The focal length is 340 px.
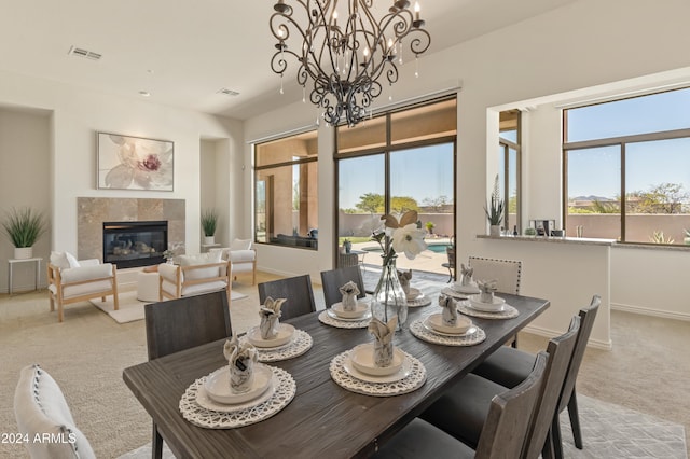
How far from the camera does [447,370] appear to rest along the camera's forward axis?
1.31 meters

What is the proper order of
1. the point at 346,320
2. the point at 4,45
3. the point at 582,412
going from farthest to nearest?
the point at 4,45 > the point at 582,412 > the point at 346,320

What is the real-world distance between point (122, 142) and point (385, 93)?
4.80 m

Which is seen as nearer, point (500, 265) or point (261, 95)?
point (500, 265)

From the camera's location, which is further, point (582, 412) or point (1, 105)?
point (1, 105)

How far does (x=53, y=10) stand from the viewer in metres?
3.46

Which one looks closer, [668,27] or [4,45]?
[668,27]

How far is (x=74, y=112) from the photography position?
5598mm

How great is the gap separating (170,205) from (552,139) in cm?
688

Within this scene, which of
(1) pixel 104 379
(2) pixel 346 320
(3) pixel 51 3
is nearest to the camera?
(2) pixel 346 320

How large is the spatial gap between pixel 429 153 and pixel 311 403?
413 cm

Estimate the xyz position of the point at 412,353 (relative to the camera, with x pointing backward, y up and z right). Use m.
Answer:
(-1.46, -0.54, 0.29)

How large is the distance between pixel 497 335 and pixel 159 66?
545 cm

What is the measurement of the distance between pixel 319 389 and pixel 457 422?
71cm

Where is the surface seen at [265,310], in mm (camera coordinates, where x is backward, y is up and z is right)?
(-1510, -365, -356)

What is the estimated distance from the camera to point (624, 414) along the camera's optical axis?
2229 millimetres

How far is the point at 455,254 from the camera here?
4.28 m

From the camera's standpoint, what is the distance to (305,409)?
3.47 feet

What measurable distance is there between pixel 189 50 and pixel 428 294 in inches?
167

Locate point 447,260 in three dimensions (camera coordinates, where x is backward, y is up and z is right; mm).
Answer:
(-4727, -432, 1447)

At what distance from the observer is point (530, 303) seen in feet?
7.28

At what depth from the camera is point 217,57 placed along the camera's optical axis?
4.54m

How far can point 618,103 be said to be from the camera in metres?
4.65
